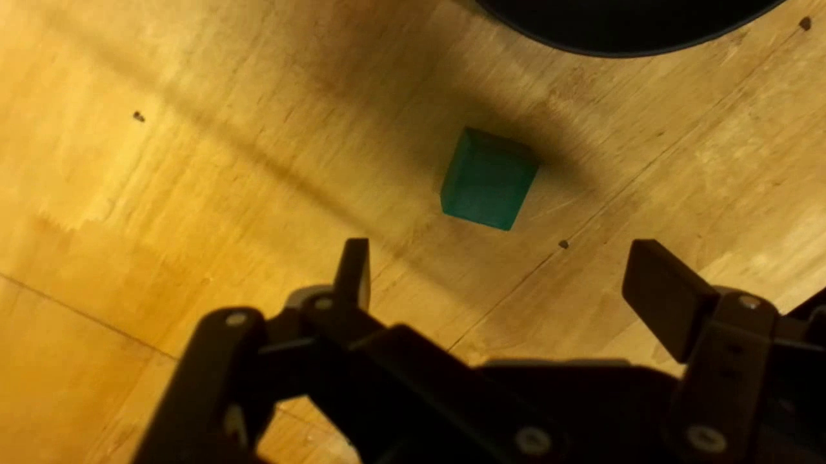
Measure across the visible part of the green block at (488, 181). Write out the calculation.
Real size: about 4.3 cm
Edge pixels: (474, 222), (504, 138)
Size in the image = sqrt((504 - 474)^2 + (222 - 138)^2) = 89 px
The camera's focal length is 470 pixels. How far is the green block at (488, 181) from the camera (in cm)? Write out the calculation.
Depth = focal length * real size / size in the image = 470 * 4.3 / 89 = 22.7 cm
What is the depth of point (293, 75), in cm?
22.4
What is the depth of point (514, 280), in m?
0.270
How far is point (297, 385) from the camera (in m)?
0.116
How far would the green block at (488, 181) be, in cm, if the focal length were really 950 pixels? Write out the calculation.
Depth = focal length * real size / size in the image = 950 * 4.3 / 89 = 45.9 cm
